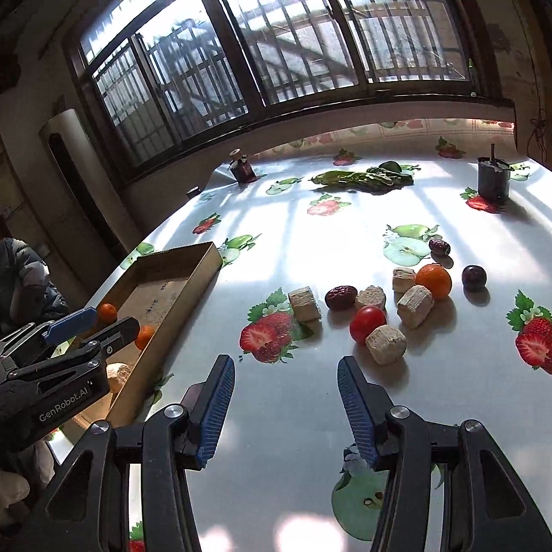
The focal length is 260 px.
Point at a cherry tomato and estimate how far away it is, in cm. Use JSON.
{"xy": [369, 317], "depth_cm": 19.7}
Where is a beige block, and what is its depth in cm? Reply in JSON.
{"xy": [416, 301], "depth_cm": 19.2}
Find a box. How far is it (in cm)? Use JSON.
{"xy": [161, 288], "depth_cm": 38.7}
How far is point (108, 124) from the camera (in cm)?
143.1
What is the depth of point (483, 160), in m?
0.284
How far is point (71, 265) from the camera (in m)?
1.504
